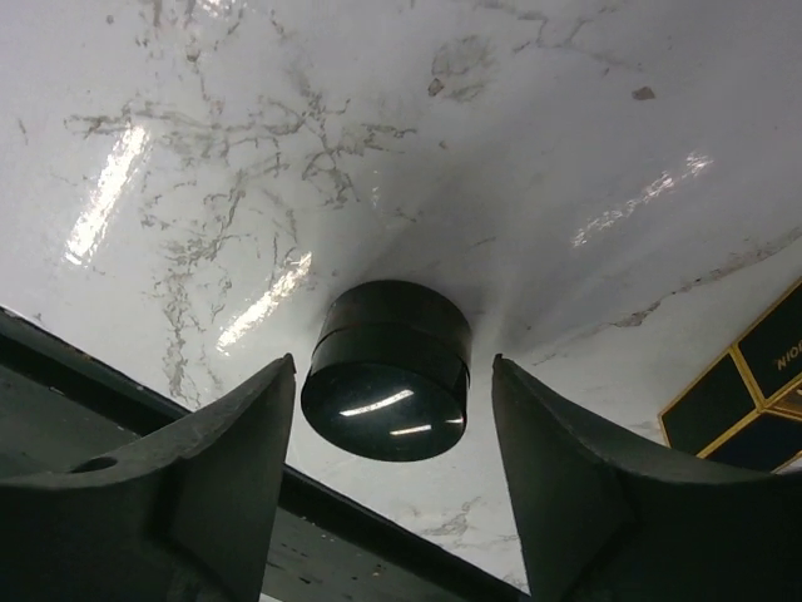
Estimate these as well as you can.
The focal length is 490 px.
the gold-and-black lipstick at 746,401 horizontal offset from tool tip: 0.094 m to the right
